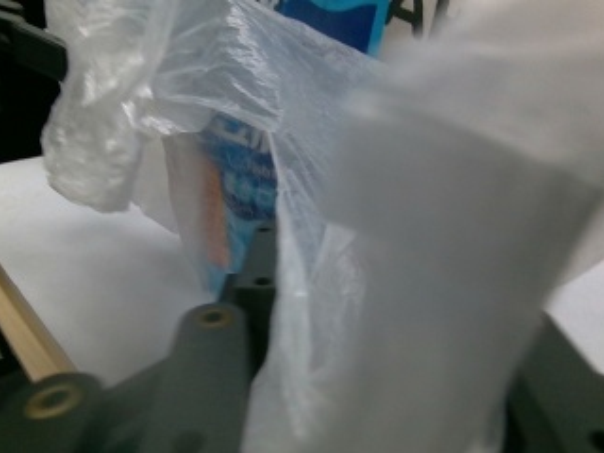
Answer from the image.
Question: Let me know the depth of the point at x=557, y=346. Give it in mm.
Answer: 62

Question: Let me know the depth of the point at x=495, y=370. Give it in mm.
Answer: 61

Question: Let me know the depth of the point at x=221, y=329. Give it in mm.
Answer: 67

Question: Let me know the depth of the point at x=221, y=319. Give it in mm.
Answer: 69

